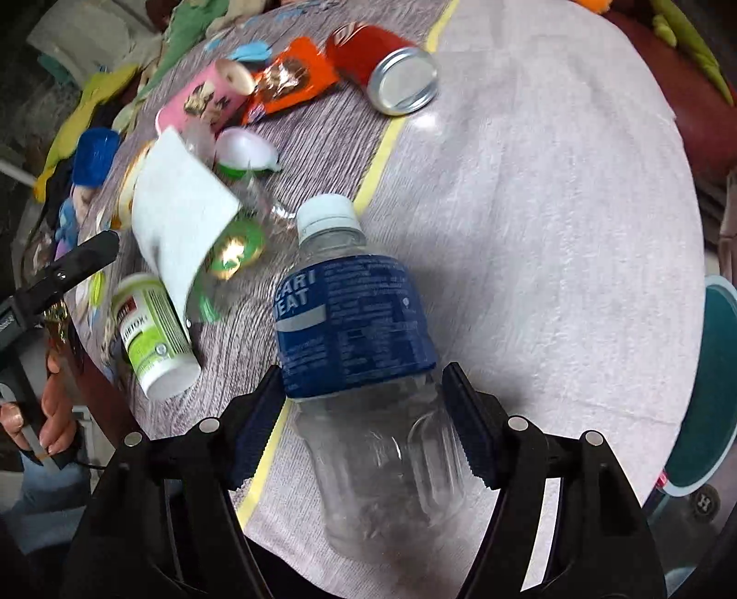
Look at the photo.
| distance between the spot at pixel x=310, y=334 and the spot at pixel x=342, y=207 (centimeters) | 6 |
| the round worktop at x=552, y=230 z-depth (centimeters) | 13 |
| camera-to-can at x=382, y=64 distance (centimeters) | 13 |
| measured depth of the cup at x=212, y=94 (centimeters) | 16 |
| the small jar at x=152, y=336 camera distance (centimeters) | 15 |
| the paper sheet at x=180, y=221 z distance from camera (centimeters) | 14 |
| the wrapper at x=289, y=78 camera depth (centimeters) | 18 |
